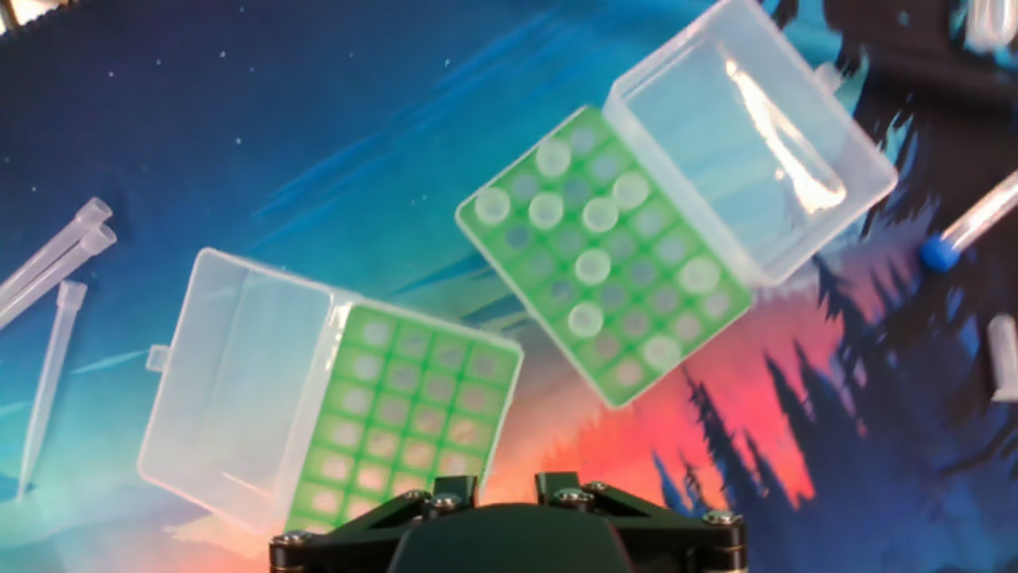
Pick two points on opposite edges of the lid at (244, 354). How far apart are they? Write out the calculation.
Real span ≈ 15.6 cm
Edge pixels: (195, 502), (274, 269)
Span in the image = √((274 - 195)² + (502 - 269)²) = 246 px
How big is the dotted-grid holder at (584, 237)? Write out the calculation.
Real span ≈ 11.8 cm
Edge pixels: (521, 158), (684, 356)
Span in the image = √((684 - 521)² + (356 - 158)²) = 256 px
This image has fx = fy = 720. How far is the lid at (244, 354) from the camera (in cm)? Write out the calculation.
Depth = focal length × real span / span in the image = 720 × 15.6 / 246 = 45.7 cm
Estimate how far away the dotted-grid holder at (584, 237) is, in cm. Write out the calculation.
Depth = focal length × real span / span in the image = 720 × 11.8 / 256 = 33.2 cm
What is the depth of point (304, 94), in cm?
47.5
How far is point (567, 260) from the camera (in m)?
0.34
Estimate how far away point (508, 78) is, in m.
0.47
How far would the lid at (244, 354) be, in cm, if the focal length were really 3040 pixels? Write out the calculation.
Depth = focal length × real span / span in the image = 3040 × 15.6 / 246 = 192.8 cm
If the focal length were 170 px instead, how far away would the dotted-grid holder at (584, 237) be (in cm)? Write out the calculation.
Depth = focal length × real span / span in the image = 170 × 11.8 / 256 = 7.8 cm
